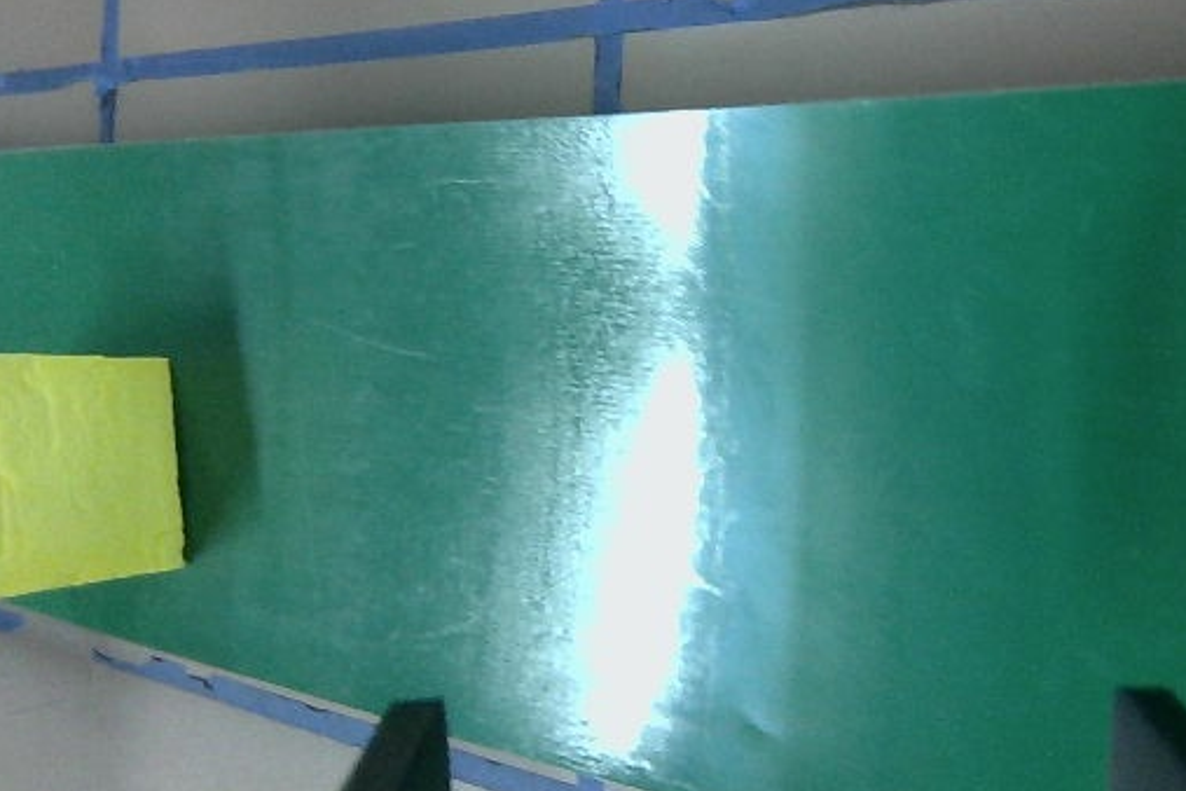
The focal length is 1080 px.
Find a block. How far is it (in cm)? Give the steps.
Location: (59, 506)
Edges: (63, 356), (63, 588)
Apparent size = 588 - 356 = 232 px
Physical size ≈ 6.3 cm
Depth = focal length · physical size / apparent size = 1080 · 6.3 / 232 = 29.3 cm
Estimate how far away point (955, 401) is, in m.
0.212
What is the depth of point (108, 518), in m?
0.303
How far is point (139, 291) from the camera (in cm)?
32.9
